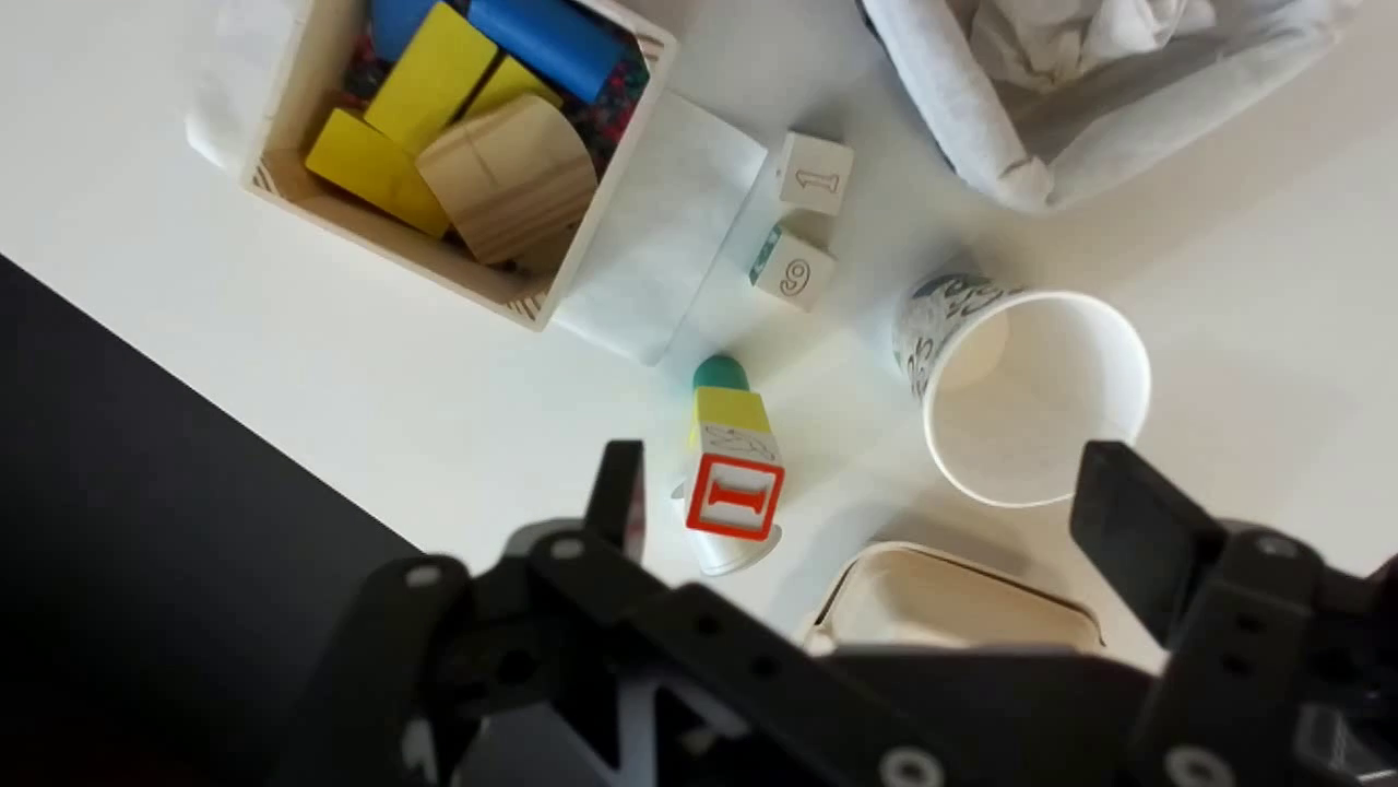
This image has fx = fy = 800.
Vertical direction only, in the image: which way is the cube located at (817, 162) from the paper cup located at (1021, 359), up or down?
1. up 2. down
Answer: 1.
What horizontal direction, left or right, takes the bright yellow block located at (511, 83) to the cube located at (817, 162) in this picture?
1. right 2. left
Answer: 1.
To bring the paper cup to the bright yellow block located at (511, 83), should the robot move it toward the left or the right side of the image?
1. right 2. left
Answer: 2.
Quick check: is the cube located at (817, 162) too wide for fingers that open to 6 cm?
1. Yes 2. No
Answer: 2.
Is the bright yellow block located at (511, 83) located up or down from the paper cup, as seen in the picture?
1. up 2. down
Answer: 1.
